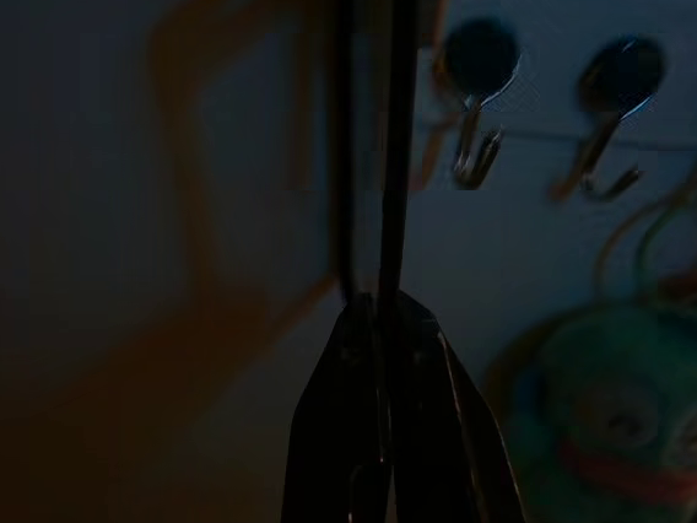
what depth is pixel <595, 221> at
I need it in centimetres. 15.6 centimetres
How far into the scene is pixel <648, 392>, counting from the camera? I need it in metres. 0.153 metres
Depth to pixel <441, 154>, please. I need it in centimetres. 13.6 centimetres
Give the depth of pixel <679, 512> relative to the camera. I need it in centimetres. 16.7 centimetres
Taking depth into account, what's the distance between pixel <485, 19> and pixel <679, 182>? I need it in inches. 3.4 inches
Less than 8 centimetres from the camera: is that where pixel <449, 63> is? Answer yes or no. no
